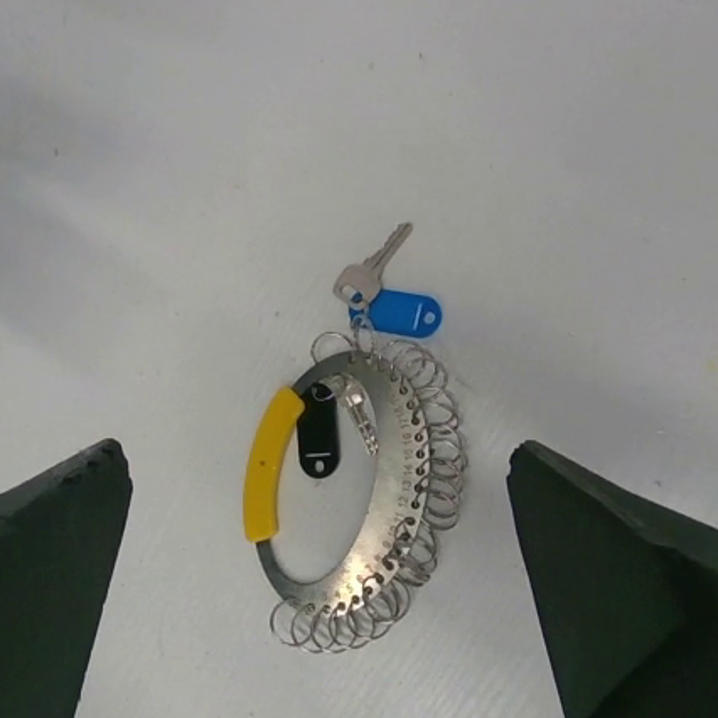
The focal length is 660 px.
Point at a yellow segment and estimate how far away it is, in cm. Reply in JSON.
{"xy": [283, 410], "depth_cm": 34.2}
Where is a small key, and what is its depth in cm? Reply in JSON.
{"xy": [359, 283], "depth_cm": 34.3}
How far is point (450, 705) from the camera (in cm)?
30.3
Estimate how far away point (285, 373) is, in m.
0.350
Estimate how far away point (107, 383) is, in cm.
38.4
